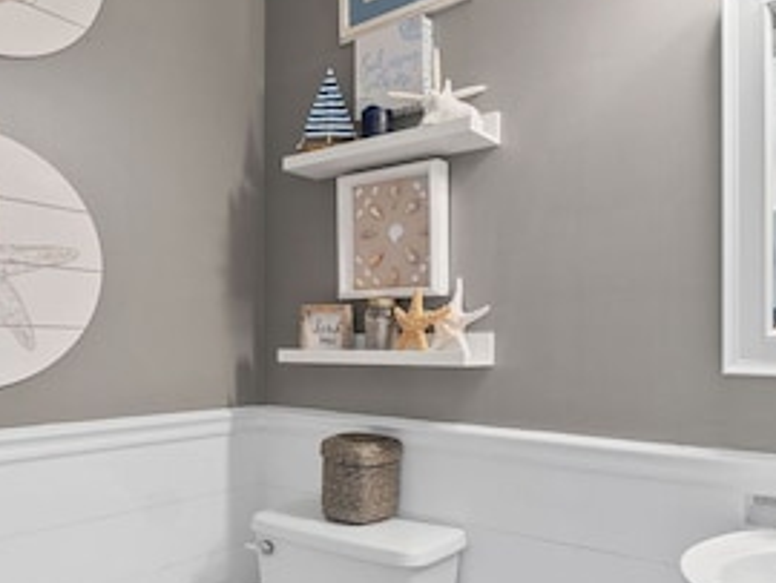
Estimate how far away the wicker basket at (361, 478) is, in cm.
158.9
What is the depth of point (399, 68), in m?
1.64
